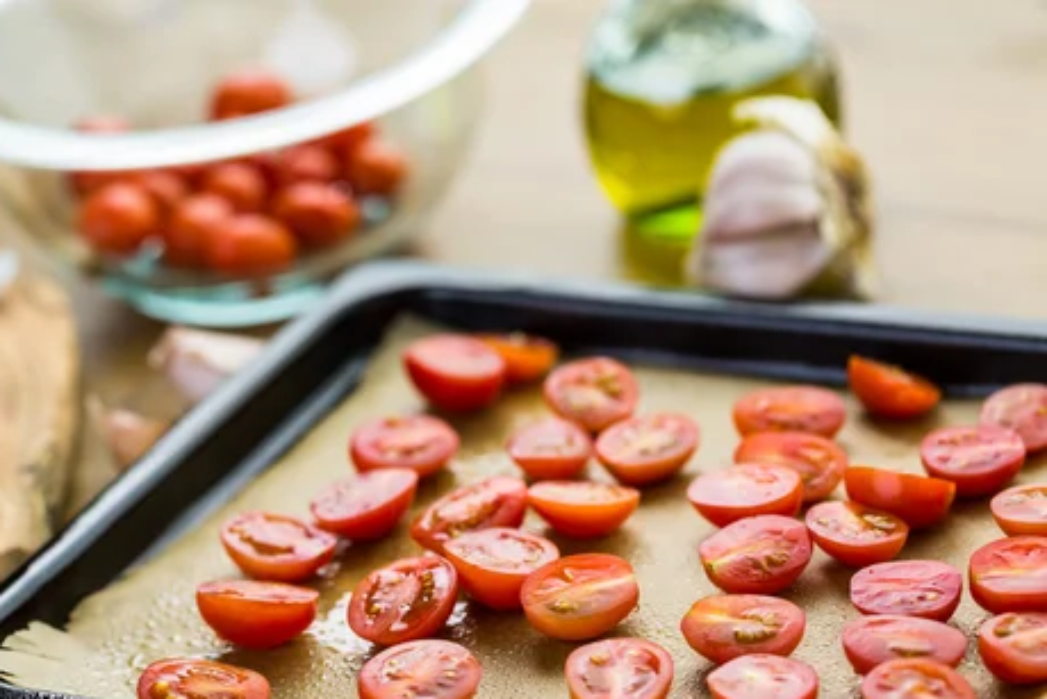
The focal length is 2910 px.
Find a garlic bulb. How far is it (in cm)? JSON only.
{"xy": [784, 208], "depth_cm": 86.2}
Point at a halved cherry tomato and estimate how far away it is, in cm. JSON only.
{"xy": [203, 688], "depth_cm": 71.8}
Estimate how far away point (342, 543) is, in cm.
78.8
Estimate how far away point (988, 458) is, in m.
0.76
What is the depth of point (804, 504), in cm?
77.4
